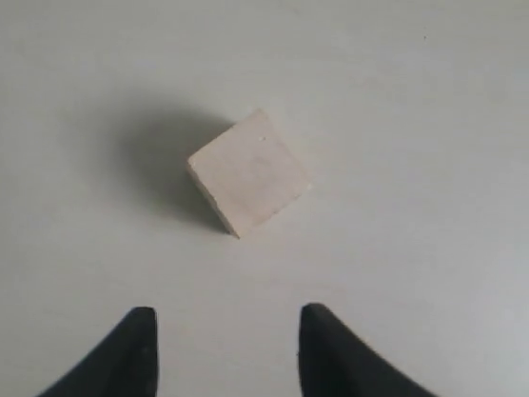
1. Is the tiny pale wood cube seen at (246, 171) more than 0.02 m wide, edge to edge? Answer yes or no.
Yes
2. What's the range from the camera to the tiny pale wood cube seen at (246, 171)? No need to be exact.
The tiny pale wood cube seen at (246, 171) appears at a camera distance of 20 cm.
